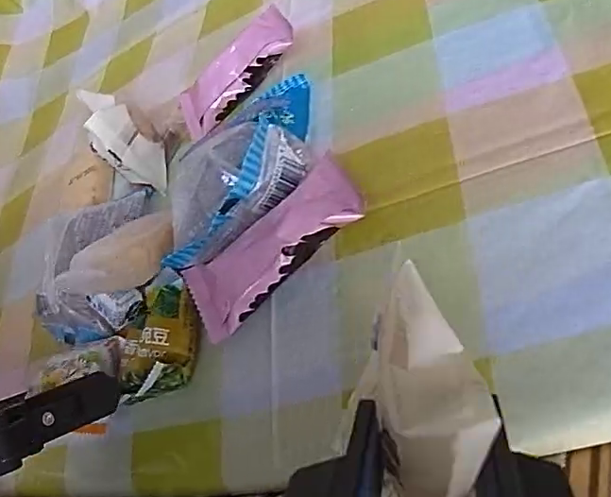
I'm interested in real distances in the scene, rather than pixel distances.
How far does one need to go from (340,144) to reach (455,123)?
0.06 meters

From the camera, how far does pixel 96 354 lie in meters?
0.26

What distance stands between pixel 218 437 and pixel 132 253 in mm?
90

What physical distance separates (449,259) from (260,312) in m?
0.09

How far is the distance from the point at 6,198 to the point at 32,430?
348 mm

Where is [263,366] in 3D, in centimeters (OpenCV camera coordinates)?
(-1.8, 4.7, 23.3)

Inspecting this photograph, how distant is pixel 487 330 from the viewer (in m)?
0.19

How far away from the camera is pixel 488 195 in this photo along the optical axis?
0.21 m

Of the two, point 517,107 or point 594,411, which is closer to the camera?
point 594,411

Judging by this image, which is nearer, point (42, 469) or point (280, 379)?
point (280, 379)

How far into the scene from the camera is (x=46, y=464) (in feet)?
0.94

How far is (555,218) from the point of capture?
19.3cm

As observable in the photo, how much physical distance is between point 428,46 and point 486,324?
15.1 centimetres

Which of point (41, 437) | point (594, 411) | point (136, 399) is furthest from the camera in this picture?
point (136, 399)

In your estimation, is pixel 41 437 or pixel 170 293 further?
pixel 170 293

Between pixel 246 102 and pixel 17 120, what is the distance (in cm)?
34.2

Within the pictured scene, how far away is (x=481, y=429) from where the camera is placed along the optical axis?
91 mm

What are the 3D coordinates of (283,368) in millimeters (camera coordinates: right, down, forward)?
(-9, 47, 227)

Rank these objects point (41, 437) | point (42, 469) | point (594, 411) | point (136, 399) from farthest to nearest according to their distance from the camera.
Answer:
1. point (42, 469)
2. point (136, 399)
3. point (41, 437)
4. point (594, 411)

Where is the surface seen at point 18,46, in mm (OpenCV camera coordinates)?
(-336, -225, 578)

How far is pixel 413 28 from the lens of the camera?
0.29 meters

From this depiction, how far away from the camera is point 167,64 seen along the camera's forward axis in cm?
41.6

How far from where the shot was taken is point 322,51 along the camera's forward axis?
1.034 ft
